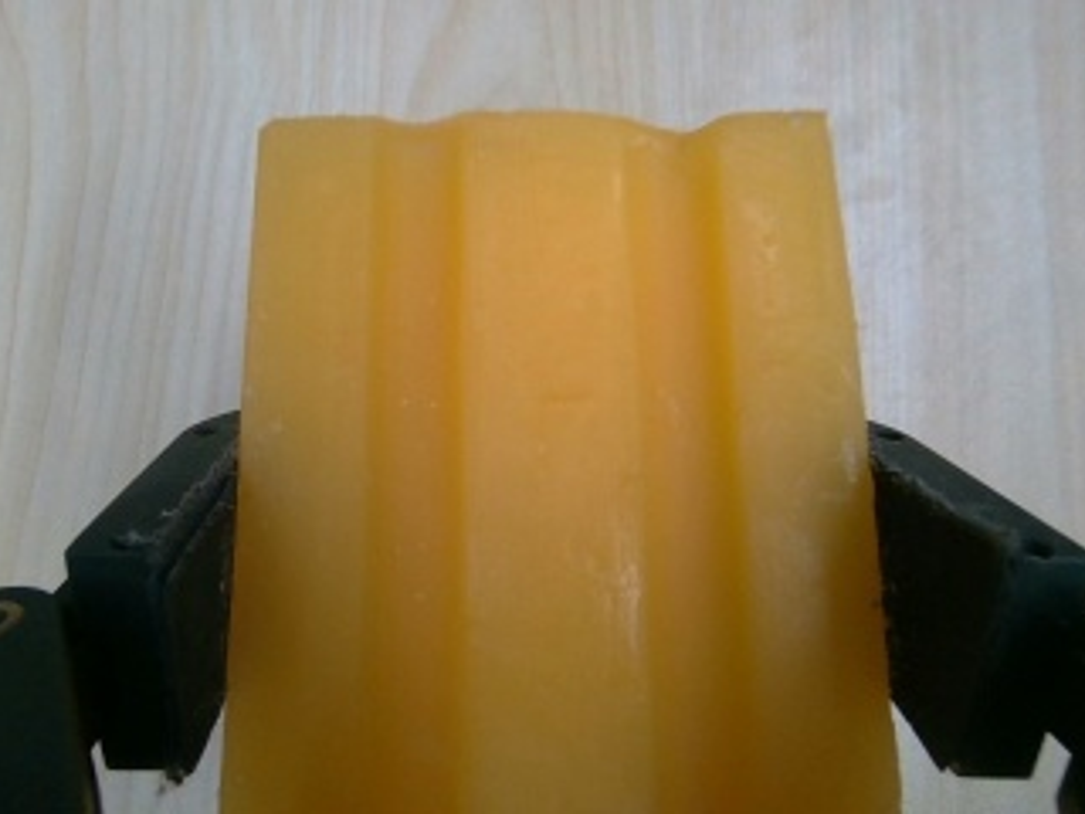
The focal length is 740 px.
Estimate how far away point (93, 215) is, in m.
0.183
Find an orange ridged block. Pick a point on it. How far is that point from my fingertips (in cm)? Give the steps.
Where the fingertips would meet: pixel (534, 456), depth ≈ 11.4 cm
Orange ridged block: pixel (557, 585), depth ≈ 7.0 cm
Forward = object depth - fingertip depth = 7.0 - 11.4 = -4.4 cm
Right of the fingertips ≈ -0.1 cm
Down from the fingertips ≈ 0.9 cm
Total distance = √(forward² + right² + down²) = √((-4.4)² + (-0.1)² + 0.9²) = 4.5 cm
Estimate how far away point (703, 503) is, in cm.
7.1
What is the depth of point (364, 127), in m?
0.078
